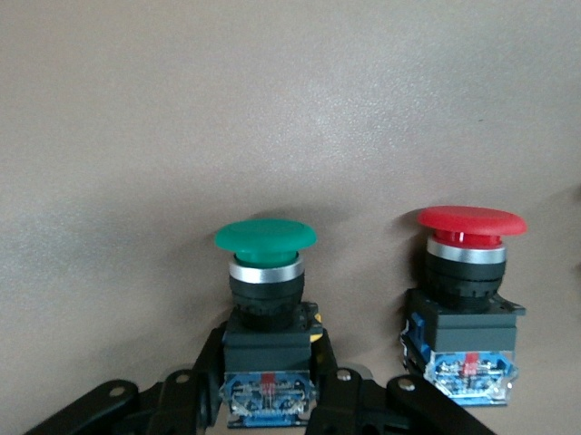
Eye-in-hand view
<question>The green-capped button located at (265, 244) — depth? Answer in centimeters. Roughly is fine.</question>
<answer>Estimated at 12 centimeters.</answer>
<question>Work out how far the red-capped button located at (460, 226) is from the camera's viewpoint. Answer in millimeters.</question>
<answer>Close to 123 millimeters.</answer>
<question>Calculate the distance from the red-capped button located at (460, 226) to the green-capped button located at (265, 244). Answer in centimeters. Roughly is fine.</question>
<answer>7 centimeters</answer>
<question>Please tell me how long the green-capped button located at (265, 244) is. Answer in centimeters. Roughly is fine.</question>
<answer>4 centimeters, roughly.</answer>
